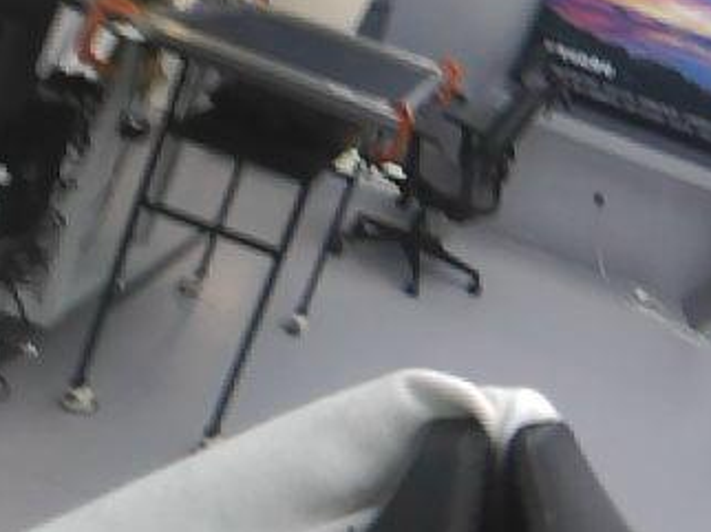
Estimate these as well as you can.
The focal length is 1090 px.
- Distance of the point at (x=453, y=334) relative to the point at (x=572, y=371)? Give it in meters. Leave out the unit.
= 0.43
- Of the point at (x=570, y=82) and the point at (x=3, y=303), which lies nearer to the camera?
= point at (x=3, y=303)
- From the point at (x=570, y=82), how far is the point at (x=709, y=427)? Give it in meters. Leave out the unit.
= 1.59
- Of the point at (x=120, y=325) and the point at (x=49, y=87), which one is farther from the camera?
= point at (x=120, y=325)
